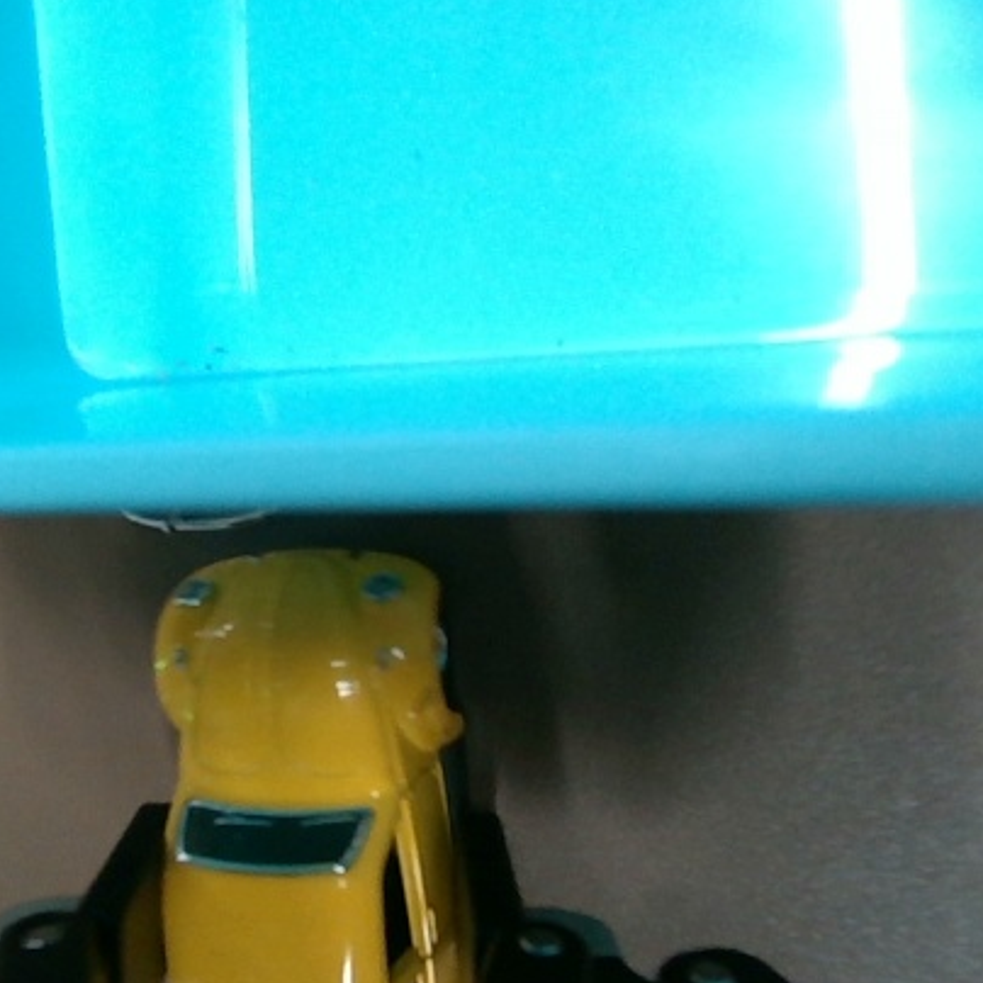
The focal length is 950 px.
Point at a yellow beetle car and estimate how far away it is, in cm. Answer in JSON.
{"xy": [317, 906], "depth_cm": 12.7}
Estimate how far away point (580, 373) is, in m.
0.14
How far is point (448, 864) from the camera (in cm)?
14.2
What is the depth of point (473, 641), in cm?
15.5
